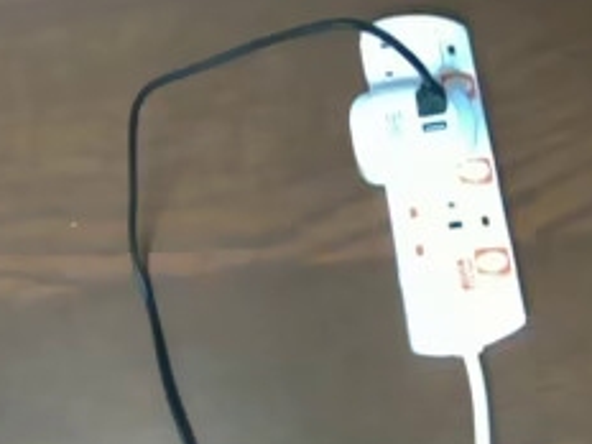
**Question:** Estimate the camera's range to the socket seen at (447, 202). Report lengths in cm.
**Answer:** 48.5 centimeters.

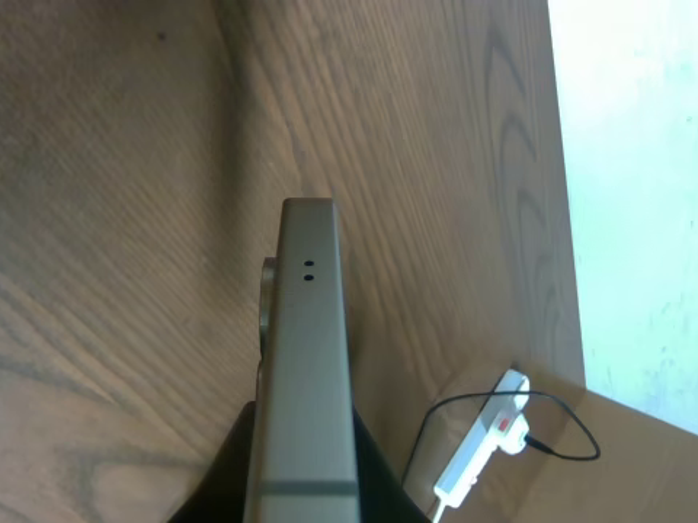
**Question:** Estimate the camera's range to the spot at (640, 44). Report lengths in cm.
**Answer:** 47.3 centimeters.

